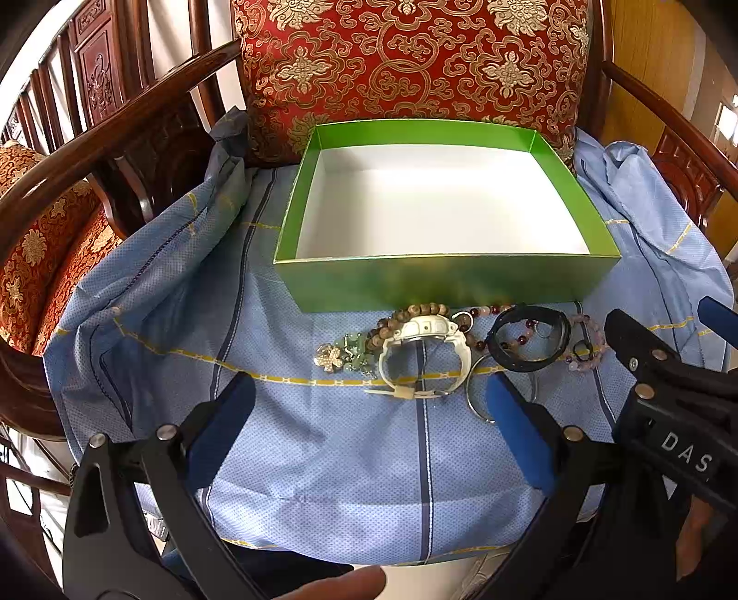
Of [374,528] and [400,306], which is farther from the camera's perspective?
[400,306]

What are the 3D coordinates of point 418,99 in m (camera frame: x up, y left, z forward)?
(0.212, -0.055, 0.254)

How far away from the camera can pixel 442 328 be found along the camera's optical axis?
184 mm

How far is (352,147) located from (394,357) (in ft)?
0.802

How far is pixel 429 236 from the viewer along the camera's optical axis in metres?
0.272

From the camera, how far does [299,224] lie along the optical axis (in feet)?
0.755

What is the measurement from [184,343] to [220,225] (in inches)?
4.50

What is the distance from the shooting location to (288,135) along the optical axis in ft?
0.997

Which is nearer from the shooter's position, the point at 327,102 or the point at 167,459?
the point at 167,459

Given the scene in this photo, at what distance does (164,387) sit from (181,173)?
21.4cm

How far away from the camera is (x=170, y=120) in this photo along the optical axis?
201 millimetres

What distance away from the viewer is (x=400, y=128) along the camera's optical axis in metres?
0.283

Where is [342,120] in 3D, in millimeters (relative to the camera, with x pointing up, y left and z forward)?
(200, 30, 285)

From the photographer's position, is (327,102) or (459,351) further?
(327,102)

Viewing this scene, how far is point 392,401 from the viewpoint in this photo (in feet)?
0.632

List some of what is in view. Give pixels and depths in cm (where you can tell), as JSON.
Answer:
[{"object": "empty green box", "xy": [443, 282], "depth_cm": 19.6}, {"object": "black band", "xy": [531, 339]}, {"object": "wooden bead bracelet", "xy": [406, 316]}]

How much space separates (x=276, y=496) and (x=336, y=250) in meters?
0.219

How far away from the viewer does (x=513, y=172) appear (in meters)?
0.319
